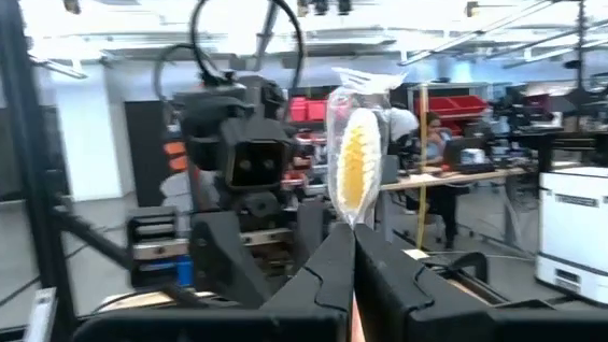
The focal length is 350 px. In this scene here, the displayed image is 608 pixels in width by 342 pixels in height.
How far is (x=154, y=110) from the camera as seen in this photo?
13.385 ft

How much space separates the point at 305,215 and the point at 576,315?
0.233 m

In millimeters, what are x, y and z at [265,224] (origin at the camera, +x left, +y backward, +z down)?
(30, -271, 41)

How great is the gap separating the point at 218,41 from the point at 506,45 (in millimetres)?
4051

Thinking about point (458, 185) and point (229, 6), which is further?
point (229, 6)

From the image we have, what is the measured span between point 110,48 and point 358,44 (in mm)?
3316

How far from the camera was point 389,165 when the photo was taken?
230.9 cm

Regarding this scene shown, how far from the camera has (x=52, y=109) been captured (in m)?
4.818

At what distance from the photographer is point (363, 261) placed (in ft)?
0.276

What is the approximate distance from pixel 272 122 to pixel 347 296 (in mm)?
235

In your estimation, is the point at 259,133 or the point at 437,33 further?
the point at 437,33

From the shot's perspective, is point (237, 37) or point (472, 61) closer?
point (237, 37)

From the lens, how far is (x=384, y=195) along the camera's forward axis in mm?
2624

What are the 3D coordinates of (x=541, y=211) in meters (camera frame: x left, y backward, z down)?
(-1.622, -2.291, 0.275)

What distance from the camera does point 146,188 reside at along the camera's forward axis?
419.0 cm

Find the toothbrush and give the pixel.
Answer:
[355, 160]

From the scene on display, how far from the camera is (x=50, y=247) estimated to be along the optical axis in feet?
1.852

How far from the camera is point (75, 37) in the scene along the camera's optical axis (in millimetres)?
4381
